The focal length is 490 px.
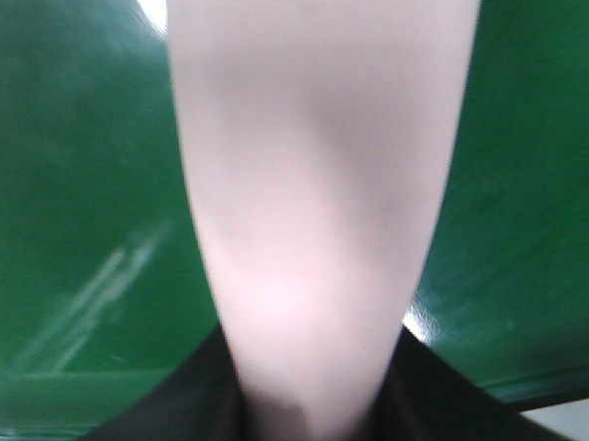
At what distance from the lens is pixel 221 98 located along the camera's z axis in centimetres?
7.1

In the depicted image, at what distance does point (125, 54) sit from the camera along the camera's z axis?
0.17m

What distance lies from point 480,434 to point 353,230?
0.03 m

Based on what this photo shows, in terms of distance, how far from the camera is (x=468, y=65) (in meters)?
0.17

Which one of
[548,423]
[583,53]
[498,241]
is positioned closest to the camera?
[583,53]

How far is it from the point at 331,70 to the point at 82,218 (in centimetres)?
15.6

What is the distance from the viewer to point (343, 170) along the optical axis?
0.07 metres

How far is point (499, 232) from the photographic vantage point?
19.4 cm

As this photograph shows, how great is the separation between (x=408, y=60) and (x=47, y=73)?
0.15m

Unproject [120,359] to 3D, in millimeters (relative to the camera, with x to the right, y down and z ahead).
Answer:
(-77, 61, 222)

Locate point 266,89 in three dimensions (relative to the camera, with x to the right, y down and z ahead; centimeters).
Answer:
(-0.4, -1.9, 6.8)

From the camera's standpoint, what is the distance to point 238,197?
0.08 metres

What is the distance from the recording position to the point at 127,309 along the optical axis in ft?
0.69

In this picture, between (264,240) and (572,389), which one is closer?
(264,240)

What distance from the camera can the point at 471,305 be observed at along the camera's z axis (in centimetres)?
20.8

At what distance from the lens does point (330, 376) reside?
0.08 metres

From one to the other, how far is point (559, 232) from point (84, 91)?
0.613ft

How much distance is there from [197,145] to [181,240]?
0.407 feet

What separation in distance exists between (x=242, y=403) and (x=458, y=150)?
0.14 metres

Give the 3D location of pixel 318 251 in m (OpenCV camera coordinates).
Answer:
(0.004, 0.005, 0.075)

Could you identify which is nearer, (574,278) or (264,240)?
(264,240)

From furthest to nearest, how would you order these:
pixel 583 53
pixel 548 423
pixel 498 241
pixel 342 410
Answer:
pixel 548 423 → pixel 498 241 → pixel 583 53 → pixel 342 410

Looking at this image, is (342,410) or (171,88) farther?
(171,88)
